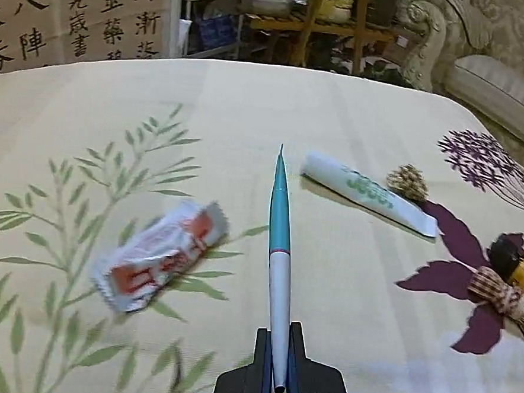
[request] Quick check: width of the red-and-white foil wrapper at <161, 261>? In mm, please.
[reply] 27 millimetres
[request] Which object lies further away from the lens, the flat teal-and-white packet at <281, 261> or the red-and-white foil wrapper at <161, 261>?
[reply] The red-and-white foil wrapper
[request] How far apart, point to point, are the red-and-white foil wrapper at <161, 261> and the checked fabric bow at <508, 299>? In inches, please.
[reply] 7.3 inches
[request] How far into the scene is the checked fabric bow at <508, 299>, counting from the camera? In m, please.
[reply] 0.175 metres
